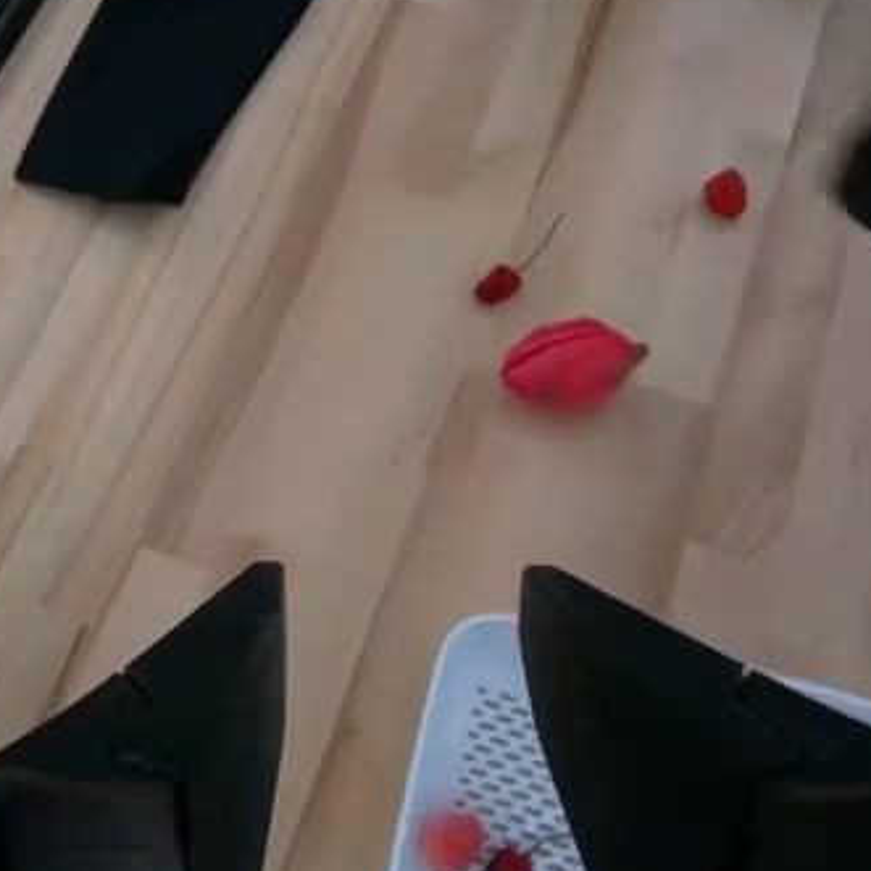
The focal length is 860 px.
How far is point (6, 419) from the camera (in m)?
0.509
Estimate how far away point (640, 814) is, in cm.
7.5
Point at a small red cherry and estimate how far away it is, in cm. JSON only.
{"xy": [453, 832], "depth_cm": 40.0}
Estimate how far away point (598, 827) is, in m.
0.084
